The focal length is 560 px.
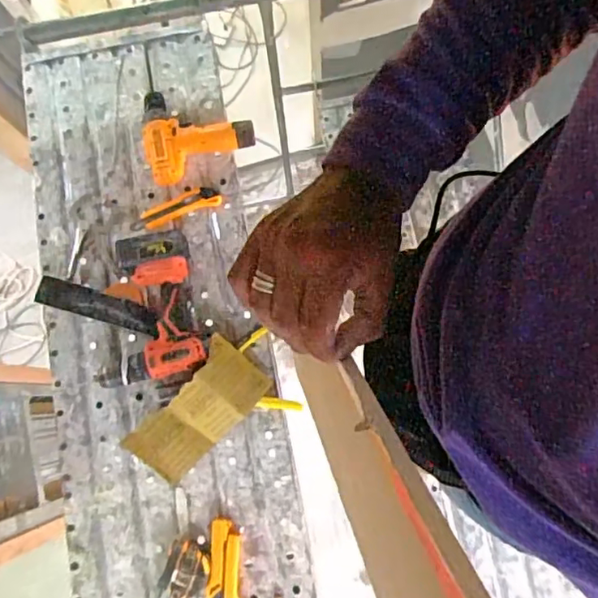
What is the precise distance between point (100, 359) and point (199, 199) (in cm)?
34.1

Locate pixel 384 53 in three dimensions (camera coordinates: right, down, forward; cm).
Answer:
(34.8, -100.5, 221.5)

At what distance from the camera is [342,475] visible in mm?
625

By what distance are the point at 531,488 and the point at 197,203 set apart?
0.846 metres

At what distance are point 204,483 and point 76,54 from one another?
0.890 metres

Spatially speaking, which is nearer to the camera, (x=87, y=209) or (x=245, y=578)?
(x=245, y=578)

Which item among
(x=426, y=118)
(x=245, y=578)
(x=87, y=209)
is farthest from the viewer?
(x=87, y=209)

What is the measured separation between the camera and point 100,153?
1094 mm

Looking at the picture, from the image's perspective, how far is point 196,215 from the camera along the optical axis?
1052 millimetres

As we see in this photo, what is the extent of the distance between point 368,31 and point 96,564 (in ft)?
6.419

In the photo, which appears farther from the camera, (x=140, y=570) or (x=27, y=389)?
(x=27, y=389)

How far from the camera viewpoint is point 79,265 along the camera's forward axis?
1.061 metres

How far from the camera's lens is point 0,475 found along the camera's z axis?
1400 millimetres

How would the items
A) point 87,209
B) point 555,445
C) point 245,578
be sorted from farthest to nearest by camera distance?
point 87,209, point 245,578, point 555,445

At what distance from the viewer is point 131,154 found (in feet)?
3.590

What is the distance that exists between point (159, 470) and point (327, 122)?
3.507ft

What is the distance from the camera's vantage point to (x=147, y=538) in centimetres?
95.9

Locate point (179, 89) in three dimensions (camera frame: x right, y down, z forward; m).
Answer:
(-0.242, -0.425, 1.112)

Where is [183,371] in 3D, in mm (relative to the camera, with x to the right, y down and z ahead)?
(-198, 122, 977)

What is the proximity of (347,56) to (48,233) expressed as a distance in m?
1.571

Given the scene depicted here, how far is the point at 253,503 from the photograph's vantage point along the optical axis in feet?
3.189

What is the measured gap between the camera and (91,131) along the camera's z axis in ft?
3.646

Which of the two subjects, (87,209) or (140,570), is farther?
(87,209)
